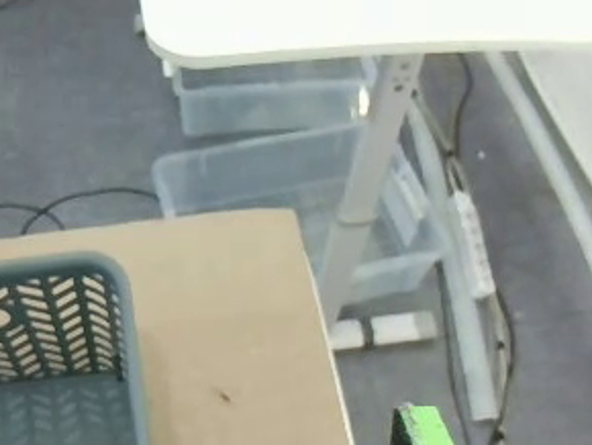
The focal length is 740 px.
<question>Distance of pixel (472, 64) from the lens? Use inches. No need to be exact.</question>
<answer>It's 80 in away.</answer>
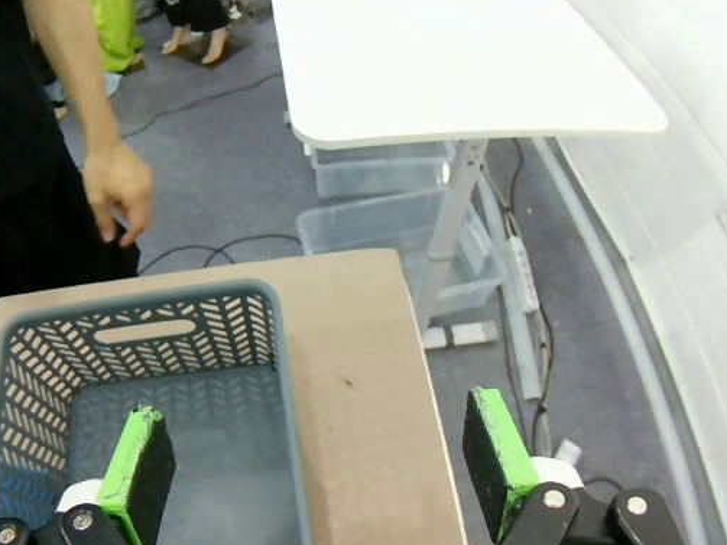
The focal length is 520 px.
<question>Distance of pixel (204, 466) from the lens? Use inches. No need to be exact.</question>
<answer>It's 16 in away.</answer>
